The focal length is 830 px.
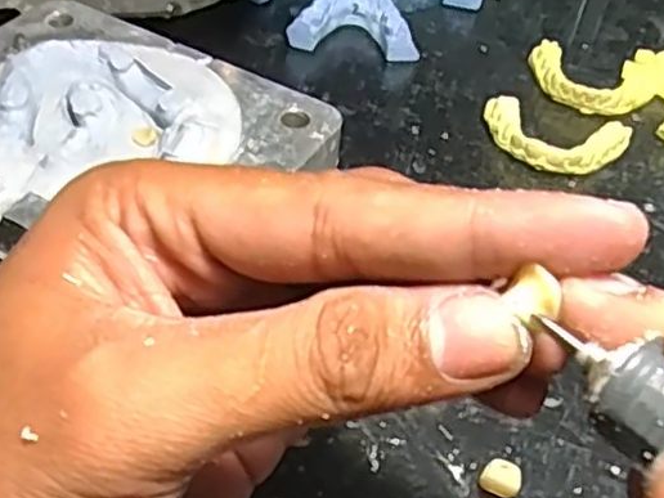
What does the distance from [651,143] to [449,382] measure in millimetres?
270

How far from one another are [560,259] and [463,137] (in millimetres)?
236

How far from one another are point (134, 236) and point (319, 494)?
12.0 centimetres

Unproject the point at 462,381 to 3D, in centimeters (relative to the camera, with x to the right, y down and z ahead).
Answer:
(2.1, 2.1, 13.4)

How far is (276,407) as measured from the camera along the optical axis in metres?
0.129

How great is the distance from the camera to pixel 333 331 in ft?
0.436

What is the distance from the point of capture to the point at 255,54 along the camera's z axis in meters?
0.394

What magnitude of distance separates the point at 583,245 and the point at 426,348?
0.096 feet

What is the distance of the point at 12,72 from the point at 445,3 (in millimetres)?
226

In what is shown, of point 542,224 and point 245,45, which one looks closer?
point 542,224

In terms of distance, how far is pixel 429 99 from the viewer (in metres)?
0.376

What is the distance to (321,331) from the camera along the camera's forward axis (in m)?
0.132

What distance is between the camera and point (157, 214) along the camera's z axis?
148 mm

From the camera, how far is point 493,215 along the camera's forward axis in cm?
13.1

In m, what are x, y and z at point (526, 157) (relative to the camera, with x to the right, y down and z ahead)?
(0.081, -0.038, 0.344)

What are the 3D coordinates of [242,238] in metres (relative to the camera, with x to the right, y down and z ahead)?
(-0.015, -0.002, 0.143)

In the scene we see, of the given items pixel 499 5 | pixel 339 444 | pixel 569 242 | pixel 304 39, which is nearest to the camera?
pixel 569 242

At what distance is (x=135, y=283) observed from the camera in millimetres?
147

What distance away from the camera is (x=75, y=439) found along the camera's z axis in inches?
4.85

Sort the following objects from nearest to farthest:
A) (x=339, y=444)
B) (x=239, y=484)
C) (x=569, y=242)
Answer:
(x=569, y=242), (x=239, y=484), (x=339, y=444)

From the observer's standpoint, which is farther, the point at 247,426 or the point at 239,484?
the point at 239,484
